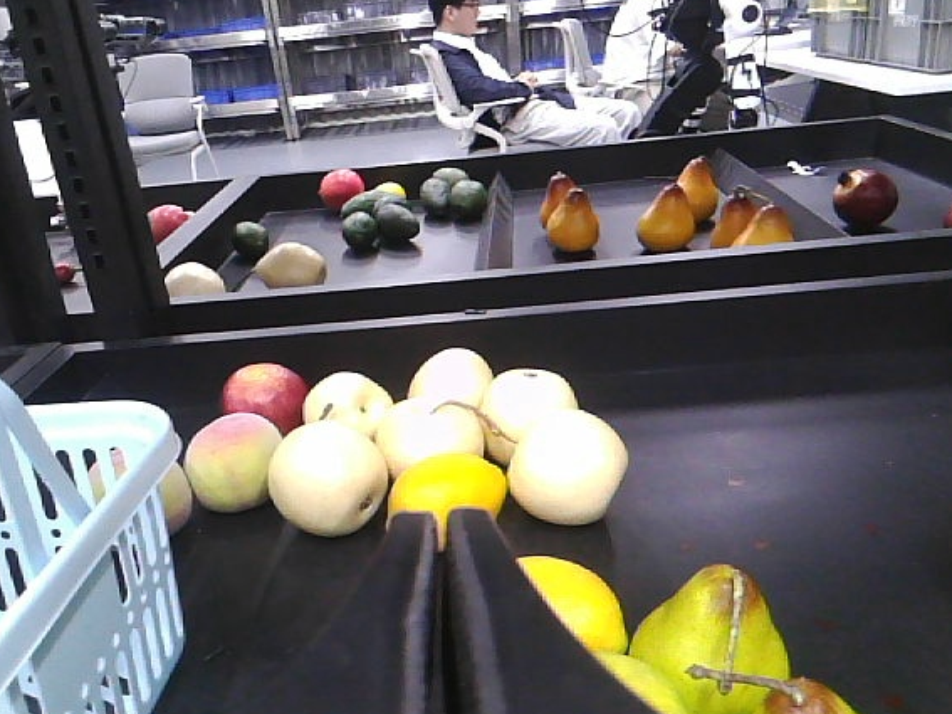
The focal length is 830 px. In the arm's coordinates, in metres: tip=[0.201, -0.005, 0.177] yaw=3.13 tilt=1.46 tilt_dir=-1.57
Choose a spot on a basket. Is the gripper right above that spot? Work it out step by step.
Basket: pixel (44, 629)
Going straight down, the gripper lands: below the picture
Error right in the picture ~ -0.158 m
Error up in the picture ~ 0.150 m
Picture right, in the arm's axes = (cos(yaw), sin(yaw)) = (cos(3.13), sin(3.13)) = (-1.000, 0.012)
Picture up, in the arm's axes = (-sin(yaw), cos(yaw)) = (-0.012, -1.000)
Move = error right * picture right + error up * picture up = -0.158 * (-1.000, 0.012) + 0.150 * (-0.012, -1.000) = (0.156, -0.152) m
Goal = tip + move = (0.201, -0.005) + (0.156, -0.152) = (0.357, -0.157) m
Distance to move = sqrt(0.156**2 + (-0.152)**2) = 0.218 m
Lined up (within 0.02 m)? 0.218 >= 0.02, so no
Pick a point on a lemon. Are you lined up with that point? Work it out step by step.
Lemon: pixel (578, 595)
Going straight down, the gripper lands: below the picture
Error right in the picture ~ 0.068 m
Error up in the picture ~ 0.239 m
Picture right, in the arm's axes = (cos(yaw), sin(yaw)) = (cos(3.13), sin(3.13)) = (-1.000, 0.012)
Picture up, in the arm's axes = (-sin(yaw), cos(yaw)) = (-0.012, -1.000)
Move = error right * picture right + error up * picture up = 0.068 * (-1.000, 0.012) + 0.239 * (-0.012, -1.000) = (-0.071, -0.238) m
Goal = tip + move = (0.201, -0.005) + (-0.071, -0.238) = (0.130, -0.243) m
Distance to move = sqrt((-0.071)**2 + (-0.238)**2) = 0.248 m
Lined up (within 0.02 m)? 0.248 >= 0.02, so no
